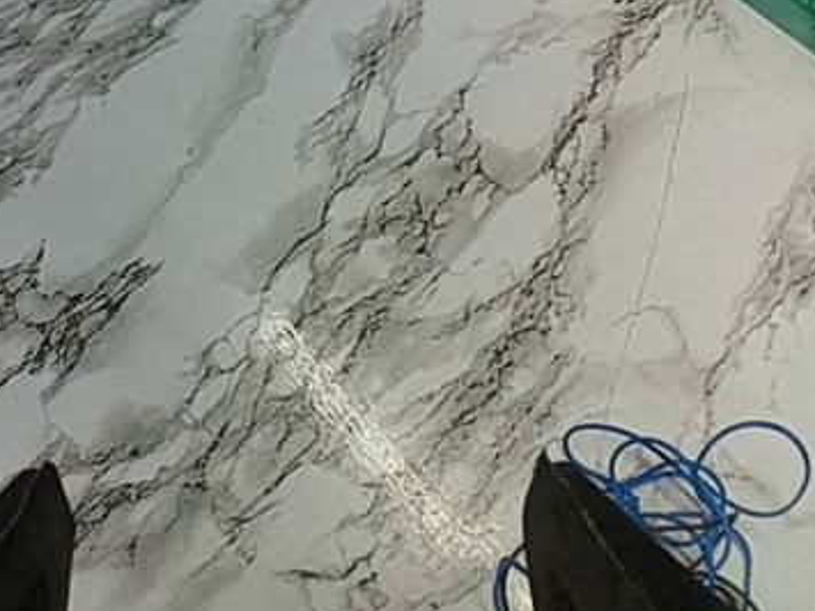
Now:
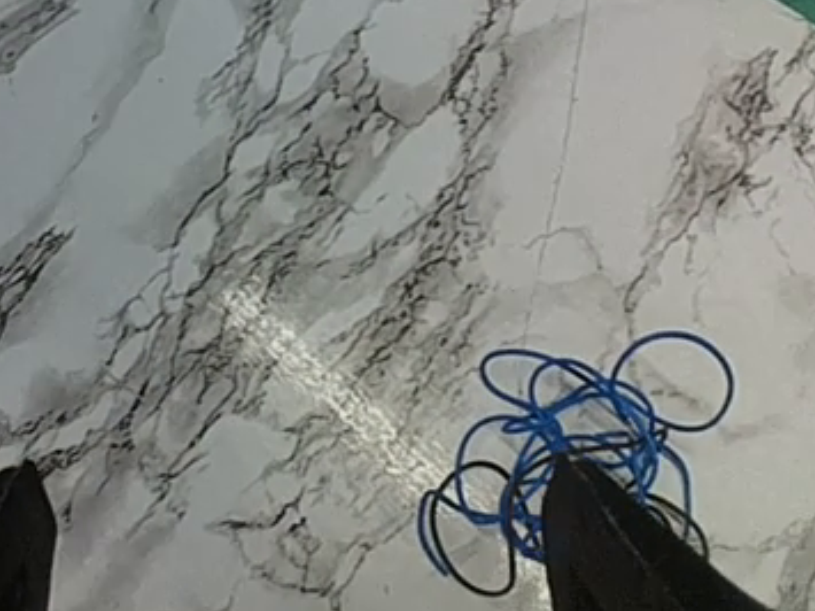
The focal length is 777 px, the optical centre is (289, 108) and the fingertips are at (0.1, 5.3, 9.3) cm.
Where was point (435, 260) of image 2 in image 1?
[526, 328]
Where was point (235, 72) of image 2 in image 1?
[337, 120]
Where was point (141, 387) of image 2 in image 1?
[220, 429]
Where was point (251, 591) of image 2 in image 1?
out of view
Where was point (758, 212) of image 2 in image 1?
out of view
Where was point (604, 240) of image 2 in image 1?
[691, 322]
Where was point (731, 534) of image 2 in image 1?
out of view
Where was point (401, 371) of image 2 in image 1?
[484, 435]
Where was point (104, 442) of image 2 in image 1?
[177, 480]
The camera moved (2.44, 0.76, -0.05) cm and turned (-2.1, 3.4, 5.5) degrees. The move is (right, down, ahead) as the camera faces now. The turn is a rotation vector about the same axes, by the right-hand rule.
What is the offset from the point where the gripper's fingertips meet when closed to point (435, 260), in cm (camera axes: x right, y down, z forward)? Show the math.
Same point in image 1: (526, 328)
Lens distortion: too large to triangulate
Estimated depth ≈ 27.3 cm
Right of the camera ≈ 5.2 cm
Down from the camera ≈ 5.5 cm
Offset = (right, down, depth) - fingertips = (5.2, 5.5, 27.3) - (0.1, 5.3, 9.3) = (5.1, 0.2, 18.0) cm
Between the fingers? no
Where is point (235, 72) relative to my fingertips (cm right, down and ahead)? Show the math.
Same point in image 1: (337, 120)
Lens distortion: small
Corrected for the turn = (337, 120) rotated by (2.1, -3.4, -5.5) degrees = (290, 89)
Shift in x = 290 - 235 = 55 px
Pixels from centre = 290 - 289 = 1 px
Depth = (focal length * move right - pixels from centre * move ahead) / shift = (777 * 2.44 - 1 * (-0.05)) / 55 = (1895.88 - (-0.05)) / 55 = 1895.93 / 55 = 34.5 cm
Right of the camera = (x - centre x) * depth / focal length = (235 - 289) * 34.5 / 777 = -2.4 cm
Down from the camera = (y - centre y) * depth / focal length = (72 - 108) * 34.5 / 777 = -1.6 cm
Offset = (right, down, depth) - fingertips = (-2.4, -1.6, 34.5) - (0.1, 5.3, 9.3) = (-2.5, -6.9, 25.2) cm
Between the fingers? no
